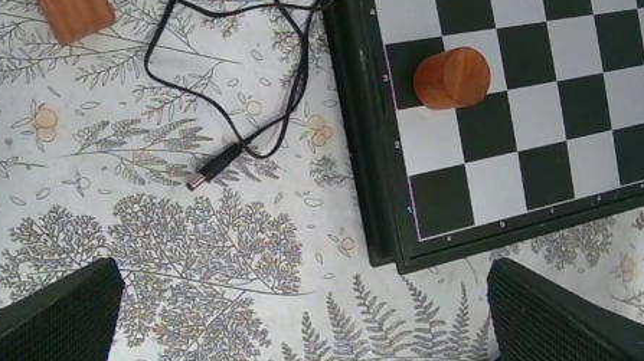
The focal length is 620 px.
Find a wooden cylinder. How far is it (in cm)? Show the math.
Location: (454, 72)
Opposite edges: (416, 88), (488, 70)
Apparent span = sqrt((488 - 416)**2 + (88 - 70)**2) = 74 px
True span ~ 3.7 cm
Distance from the camera = focal length * true span / apparent span = 620 * 3.7 / 74 = 31.0 cm
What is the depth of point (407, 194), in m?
0.33
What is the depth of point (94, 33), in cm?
31.4
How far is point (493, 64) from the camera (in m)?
0.35
